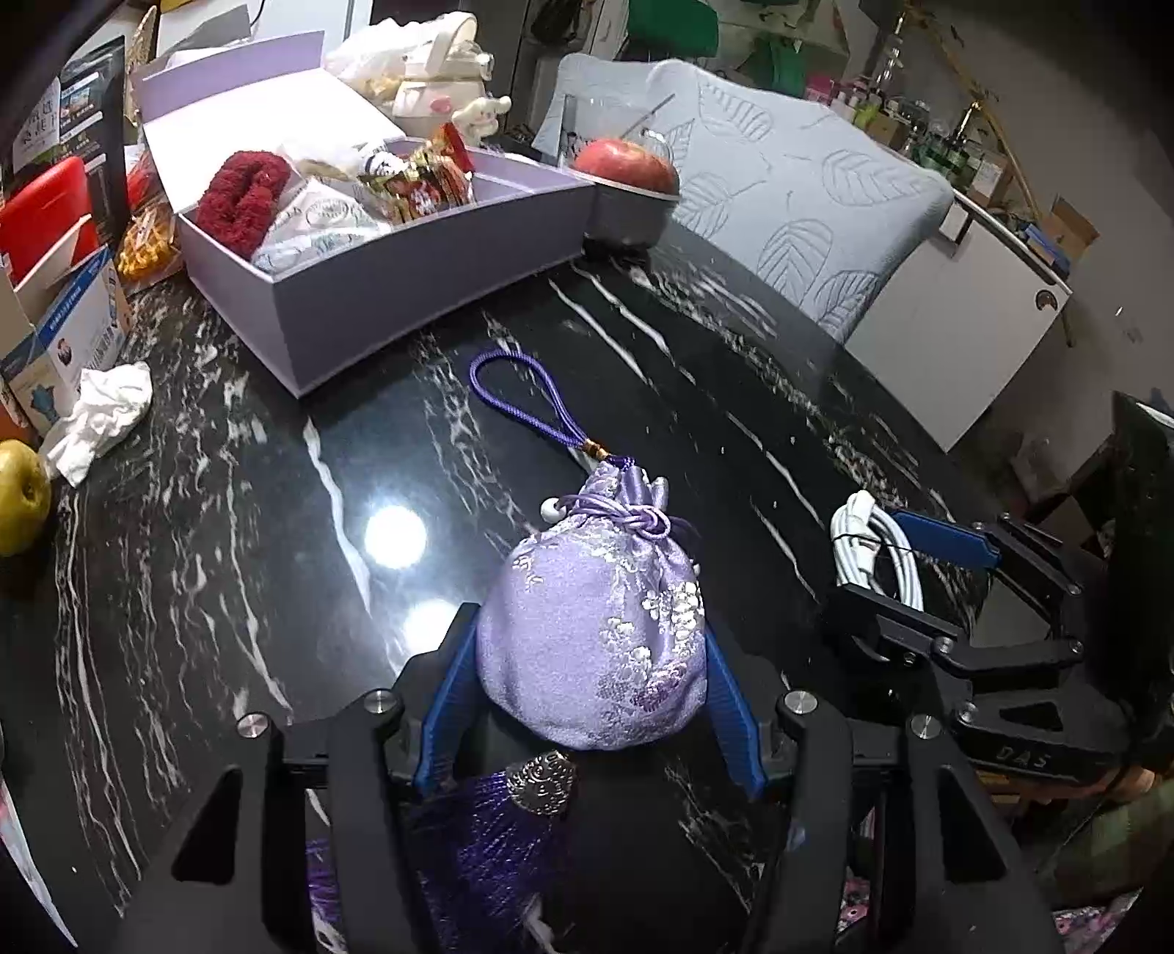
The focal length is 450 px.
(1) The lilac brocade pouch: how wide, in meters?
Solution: Somewhere near 0.054 meters.
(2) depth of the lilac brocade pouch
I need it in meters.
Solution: 0.099 meters from the camera.
